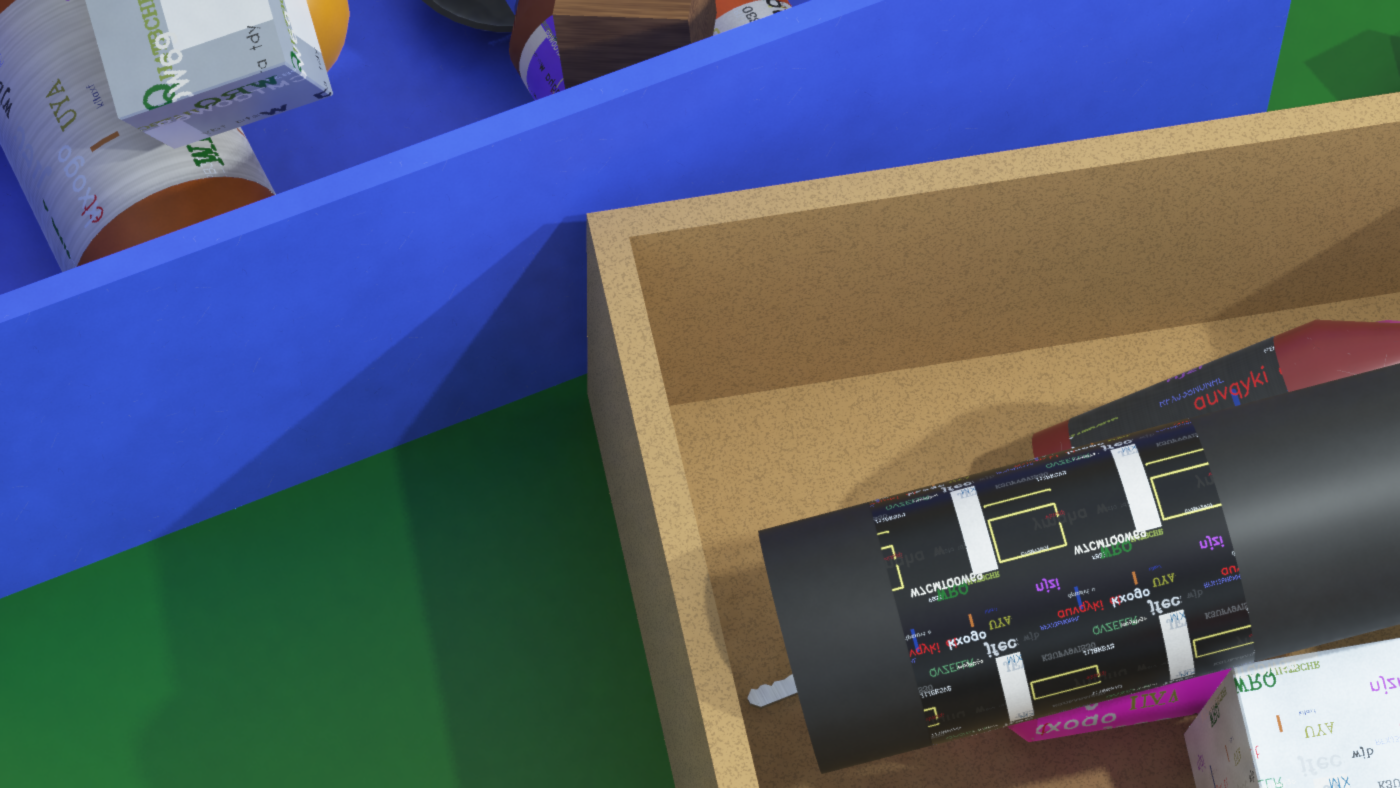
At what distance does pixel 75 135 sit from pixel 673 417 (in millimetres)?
258

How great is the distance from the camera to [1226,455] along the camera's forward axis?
1.379m

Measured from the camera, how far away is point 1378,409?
1.379 metres

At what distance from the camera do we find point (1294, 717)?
141.0 centimetres

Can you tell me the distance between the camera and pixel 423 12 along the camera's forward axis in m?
1.708

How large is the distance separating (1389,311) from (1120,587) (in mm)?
311

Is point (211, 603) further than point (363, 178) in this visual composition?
Yes

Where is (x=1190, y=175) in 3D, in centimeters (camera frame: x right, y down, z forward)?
(18.7, -8.3, 153.9)

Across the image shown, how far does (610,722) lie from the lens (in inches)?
59.90

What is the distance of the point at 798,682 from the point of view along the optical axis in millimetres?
1373

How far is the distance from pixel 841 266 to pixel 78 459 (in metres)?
0.297

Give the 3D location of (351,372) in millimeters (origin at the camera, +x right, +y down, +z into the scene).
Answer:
(-132, -8, 1534)

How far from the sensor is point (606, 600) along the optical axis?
1551 millimetres

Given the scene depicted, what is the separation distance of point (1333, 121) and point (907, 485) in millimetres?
216

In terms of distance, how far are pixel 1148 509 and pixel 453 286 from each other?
29.7 cm

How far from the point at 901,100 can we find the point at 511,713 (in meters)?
0.279

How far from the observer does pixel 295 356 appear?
4.951 ft

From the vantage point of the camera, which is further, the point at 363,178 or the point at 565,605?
the point at 565,605

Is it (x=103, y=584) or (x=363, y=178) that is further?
(x=103, y=584)

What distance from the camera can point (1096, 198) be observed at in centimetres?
153.9

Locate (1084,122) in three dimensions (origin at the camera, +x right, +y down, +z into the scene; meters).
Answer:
(0.155, -0.110, 1.632)
